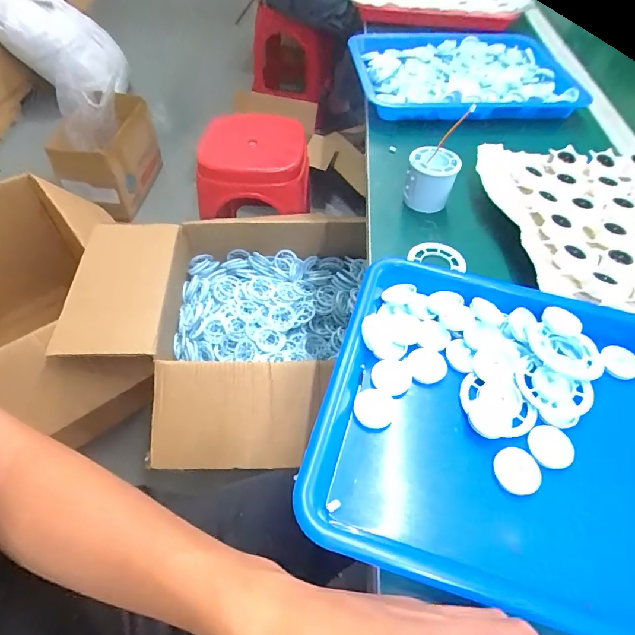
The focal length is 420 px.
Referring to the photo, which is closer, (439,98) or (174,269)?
(439,98)

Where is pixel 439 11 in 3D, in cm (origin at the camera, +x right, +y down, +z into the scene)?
(24.2, -60.8, 83.5)

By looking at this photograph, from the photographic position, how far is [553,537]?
27.2 cm

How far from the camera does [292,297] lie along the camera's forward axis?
967 mm

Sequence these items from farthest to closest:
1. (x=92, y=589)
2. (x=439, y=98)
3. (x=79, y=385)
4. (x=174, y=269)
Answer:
(x=174, y=269) > (x=79, y=385) > (x=439, y=98) > (x=92, y=589)

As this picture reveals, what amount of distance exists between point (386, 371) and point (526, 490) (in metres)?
0.128

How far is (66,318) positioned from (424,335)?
0.674 m

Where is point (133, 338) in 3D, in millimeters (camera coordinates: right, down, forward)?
(-321, 37, 734)

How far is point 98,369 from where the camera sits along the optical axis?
0.786 metres

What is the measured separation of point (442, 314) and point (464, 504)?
0.157 metres

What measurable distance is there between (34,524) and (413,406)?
0.892 feet

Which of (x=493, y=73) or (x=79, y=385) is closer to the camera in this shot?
(x=493, y=73)

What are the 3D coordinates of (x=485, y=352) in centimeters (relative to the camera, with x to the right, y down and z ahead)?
(14.0, 2.9, 34.9)

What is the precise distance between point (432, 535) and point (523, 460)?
0.087 meters

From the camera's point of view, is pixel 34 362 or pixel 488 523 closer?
pixel 488 523

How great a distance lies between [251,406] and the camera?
724mm

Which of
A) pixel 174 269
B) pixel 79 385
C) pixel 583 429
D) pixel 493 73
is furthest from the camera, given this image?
pixel 174 269

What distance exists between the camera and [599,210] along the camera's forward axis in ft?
1.499

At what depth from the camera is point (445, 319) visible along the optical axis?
0.369 meters

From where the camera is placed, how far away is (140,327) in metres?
0.752

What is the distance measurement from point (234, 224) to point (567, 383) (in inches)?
31.01

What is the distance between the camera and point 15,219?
116.6 cm

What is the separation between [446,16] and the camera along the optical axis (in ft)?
2.786
